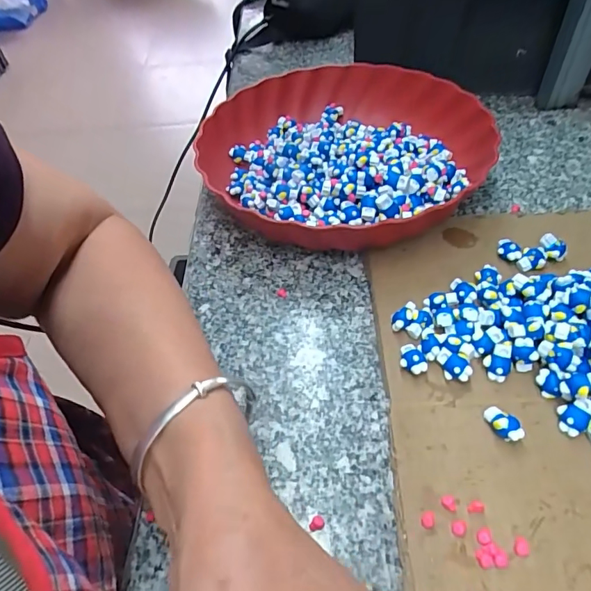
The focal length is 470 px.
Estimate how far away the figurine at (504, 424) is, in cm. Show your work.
Edges: (483, 412), (524, 437)
True span ≈ 2.7 cm
Span in the image = √((524 − 483)² + (437 − 412)²) = 48 px
Distance from the camera = focal length × true span ÷ span in the image = 470 × 2.7 ÷ 48 = 26.4 cm
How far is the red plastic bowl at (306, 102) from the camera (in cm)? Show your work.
Edges: (194, 156), (498, 156)
True span ≈ 27.1 cm
Span in the image = 498 − 194 = 304 px
Distance from the camera = focal length × true span ÷ span in the image = 470 × 27.1 ÷ 304 = 41.9 cm
